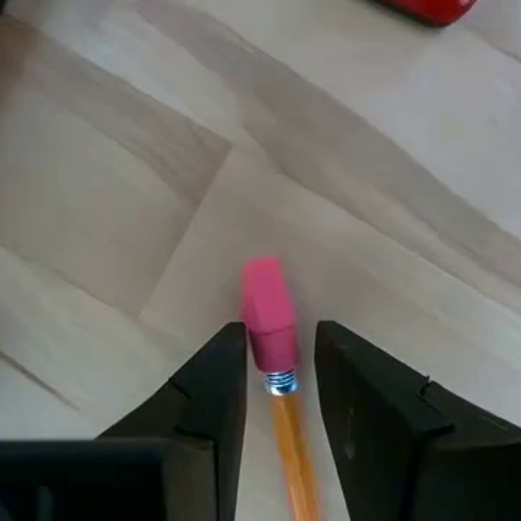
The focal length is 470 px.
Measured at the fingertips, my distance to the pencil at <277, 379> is 0.3 inches.
